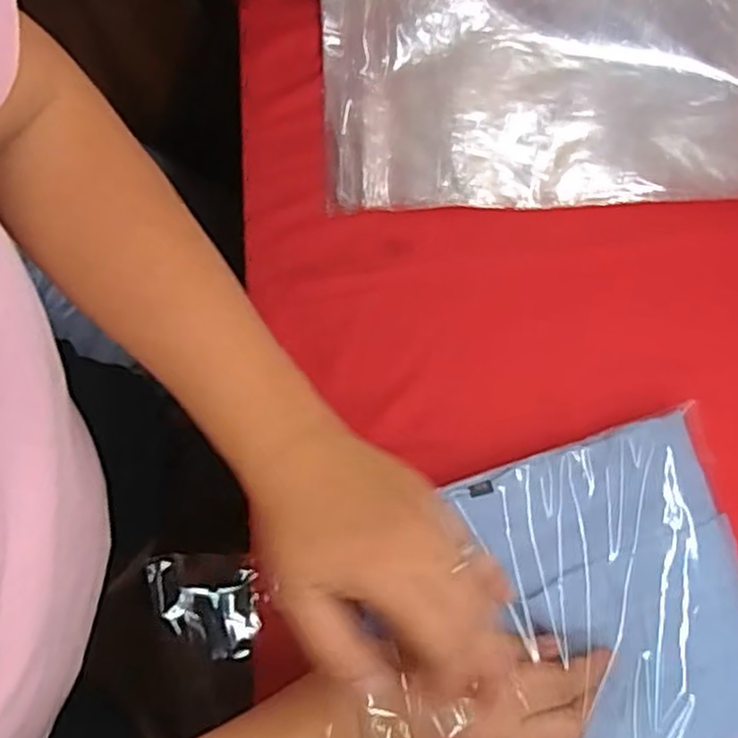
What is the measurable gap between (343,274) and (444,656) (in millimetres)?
327

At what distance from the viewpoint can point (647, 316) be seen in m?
0.558

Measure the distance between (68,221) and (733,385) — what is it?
47.9 cm

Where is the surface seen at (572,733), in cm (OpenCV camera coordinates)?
(11.9, 20.4, 41.7)

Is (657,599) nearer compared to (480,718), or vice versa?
(480,718)

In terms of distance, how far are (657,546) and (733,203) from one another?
302 mm

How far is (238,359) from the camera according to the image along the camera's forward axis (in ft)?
1.285

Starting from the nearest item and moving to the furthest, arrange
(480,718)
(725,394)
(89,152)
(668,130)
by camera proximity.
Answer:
(89,152) < (480,718) < (725,394) < (668,130)

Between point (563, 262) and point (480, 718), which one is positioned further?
point (563, 262)

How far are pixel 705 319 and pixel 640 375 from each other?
74mm

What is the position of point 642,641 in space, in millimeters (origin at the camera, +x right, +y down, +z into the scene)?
(173, 168, 446)

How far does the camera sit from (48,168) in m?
0.348

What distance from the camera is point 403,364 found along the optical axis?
572 millimetres

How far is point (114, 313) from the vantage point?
1.263 feet

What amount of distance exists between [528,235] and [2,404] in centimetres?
41.3

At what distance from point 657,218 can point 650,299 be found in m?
0.074

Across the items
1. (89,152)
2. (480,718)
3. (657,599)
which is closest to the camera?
(89,152)

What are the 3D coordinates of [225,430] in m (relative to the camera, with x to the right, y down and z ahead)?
(-0.072, 0.030, 0.393)

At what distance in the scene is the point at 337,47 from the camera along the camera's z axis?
0.642 m

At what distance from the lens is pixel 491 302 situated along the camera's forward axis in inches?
22.47

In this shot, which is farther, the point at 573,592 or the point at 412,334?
the point at 412,334

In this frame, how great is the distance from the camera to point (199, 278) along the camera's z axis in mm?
385

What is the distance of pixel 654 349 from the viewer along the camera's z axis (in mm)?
552
